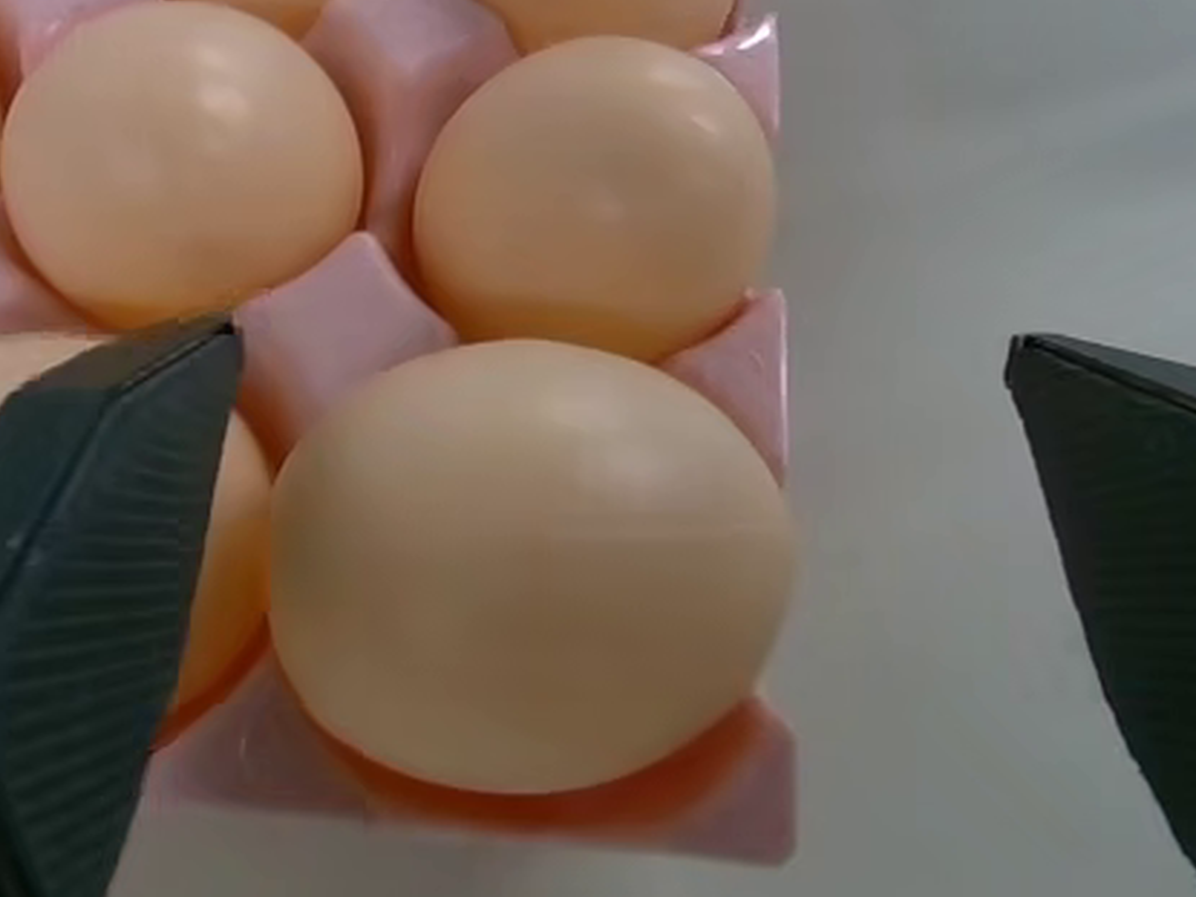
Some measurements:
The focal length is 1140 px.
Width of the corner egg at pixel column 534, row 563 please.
around 4.4 centimeters

